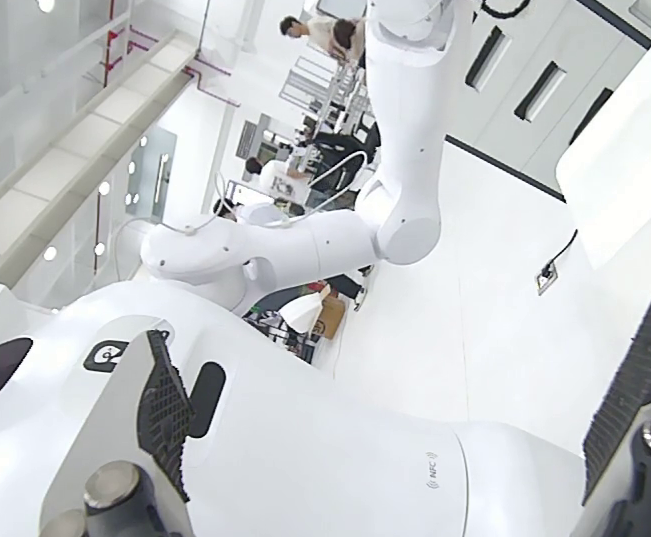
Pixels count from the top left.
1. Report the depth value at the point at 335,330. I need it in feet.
about 17 ft
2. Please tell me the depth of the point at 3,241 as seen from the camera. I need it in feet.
about 15 ft
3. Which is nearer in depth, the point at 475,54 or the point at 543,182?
the point at 475,54
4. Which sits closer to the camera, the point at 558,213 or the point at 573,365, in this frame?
the point at 573,365
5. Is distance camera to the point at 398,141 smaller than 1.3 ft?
no
